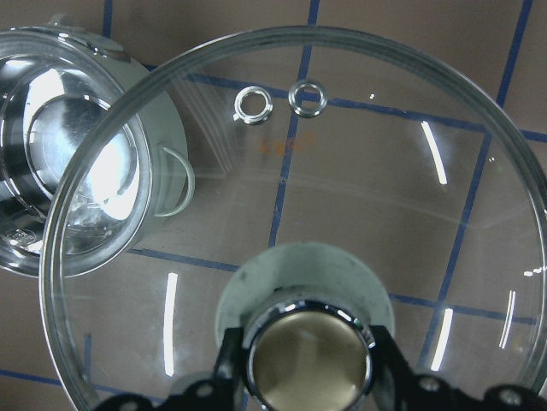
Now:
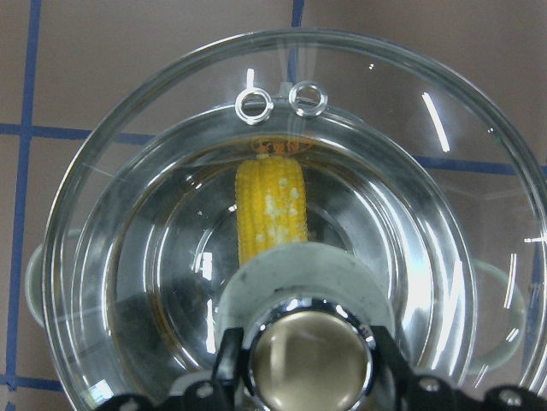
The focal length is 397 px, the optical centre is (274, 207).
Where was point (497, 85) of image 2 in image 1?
[259, 22]
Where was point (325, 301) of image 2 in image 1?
moved
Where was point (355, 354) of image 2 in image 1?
moved
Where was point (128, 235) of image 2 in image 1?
out of view
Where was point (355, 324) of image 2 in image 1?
moved
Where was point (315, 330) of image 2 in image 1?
moved
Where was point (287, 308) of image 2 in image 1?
moved
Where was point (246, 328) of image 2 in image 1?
moved
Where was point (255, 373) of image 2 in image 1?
moved
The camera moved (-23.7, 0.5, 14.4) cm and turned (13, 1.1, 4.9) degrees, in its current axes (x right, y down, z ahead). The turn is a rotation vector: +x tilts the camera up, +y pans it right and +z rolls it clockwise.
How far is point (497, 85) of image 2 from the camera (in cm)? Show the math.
In image 1: (259, 22)
Lens distortion: small
Corrected for the turn = (259, 22) rotated by (-13, -1.1, -4.9) degrees = (242, 125)
Parallax in x = 242 - 497 = -255 px
Pixels from centre = 242 - 274 = -32 px
Depth = (focal length * move right - pixels from centre * move ahead) / parallax = (397 * (-23.7) - (-32) * 14.4) / (-255) = (-9408.9 - (-460.8)) / (-255) = -8948.1 / (-255) = 35.1 cm
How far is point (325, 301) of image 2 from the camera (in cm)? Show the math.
In image 1: it moved, so can't triangulate
Estimated depth: about 13.3 cm
